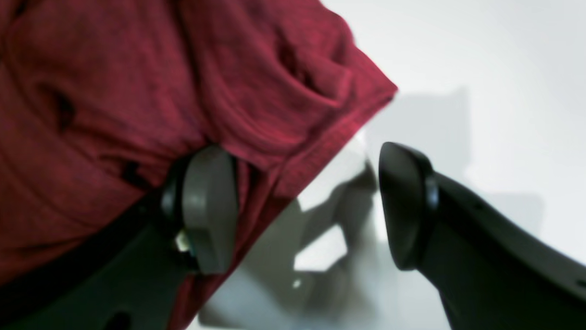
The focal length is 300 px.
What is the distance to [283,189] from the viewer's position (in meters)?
0.106

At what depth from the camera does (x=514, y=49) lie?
4.47 inches

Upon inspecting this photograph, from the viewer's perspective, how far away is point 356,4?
122 millimetres

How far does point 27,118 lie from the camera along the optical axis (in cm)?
10.4

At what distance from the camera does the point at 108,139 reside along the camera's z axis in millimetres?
104

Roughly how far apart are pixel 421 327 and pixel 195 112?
0.125 m

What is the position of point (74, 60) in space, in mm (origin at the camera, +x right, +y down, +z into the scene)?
(-74, -35, 103)

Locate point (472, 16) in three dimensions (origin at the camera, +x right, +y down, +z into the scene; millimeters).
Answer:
(72, -59, 115)

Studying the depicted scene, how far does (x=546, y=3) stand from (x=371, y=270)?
127 mm

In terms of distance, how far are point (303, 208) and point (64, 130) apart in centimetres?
9.2

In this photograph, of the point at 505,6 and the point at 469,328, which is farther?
the point at 505,6

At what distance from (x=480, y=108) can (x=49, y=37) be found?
159mm

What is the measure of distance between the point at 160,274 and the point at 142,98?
0.196 ft

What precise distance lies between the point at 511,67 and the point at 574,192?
2.18 inches

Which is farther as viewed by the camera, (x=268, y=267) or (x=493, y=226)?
(x=268, y=267)

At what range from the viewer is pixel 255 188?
107 mm

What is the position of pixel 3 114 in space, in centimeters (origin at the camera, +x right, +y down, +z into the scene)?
(-9.8, -1.7, 10.4)

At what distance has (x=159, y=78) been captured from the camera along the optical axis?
103mm

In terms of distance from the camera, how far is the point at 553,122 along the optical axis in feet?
0.369

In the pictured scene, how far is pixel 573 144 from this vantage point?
111 millimetres
